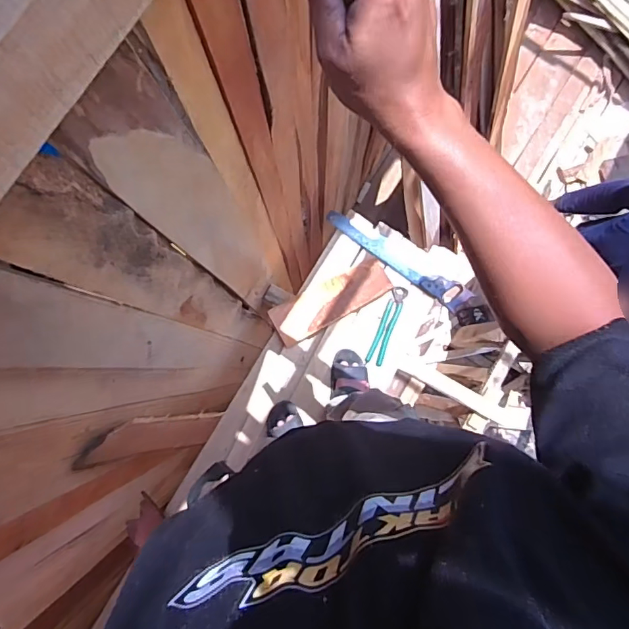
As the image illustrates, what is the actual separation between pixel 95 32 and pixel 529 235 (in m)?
0.332

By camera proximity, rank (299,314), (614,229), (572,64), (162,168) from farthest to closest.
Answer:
(572,64) → (299,314) → (614,229) → (162,168)

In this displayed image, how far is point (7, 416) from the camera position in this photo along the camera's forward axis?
571 mm

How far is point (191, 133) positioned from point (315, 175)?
0.700 m

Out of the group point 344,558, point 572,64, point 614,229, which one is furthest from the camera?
point 572,64

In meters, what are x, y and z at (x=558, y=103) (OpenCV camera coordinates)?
(1.230, -1.065, 2.375)

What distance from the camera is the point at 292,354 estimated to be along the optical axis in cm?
142.7

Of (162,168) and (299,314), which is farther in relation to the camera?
(299,314)

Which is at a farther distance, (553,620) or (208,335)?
(208,335)

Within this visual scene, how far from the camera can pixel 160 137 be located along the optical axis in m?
0.522

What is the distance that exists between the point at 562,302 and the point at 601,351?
0.042 meters

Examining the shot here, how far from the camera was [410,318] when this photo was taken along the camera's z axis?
223.7 cm

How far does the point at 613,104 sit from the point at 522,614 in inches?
110.17

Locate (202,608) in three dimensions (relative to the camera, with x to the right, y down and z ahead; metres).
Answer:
(-0.054, 0.143, 0.241)

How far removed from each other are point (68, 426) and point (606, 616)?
0.733 meters

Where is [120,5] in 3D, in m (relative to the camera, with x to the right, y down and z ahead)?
(-0.138, -0.220, 0.344)

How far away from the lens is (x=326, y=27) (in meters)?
0.288

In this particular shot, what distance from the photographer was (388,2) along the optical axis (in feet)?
0.878

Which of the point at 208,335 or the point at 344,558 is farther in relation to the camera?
the point at 208,335

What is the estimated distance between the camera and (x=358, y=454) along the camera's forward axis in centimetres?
39.2

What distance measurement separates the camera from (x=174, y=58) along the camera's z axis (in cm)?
47.5

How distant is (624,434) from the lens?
263mm

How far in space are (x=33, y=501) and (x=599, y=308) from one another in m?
0.809
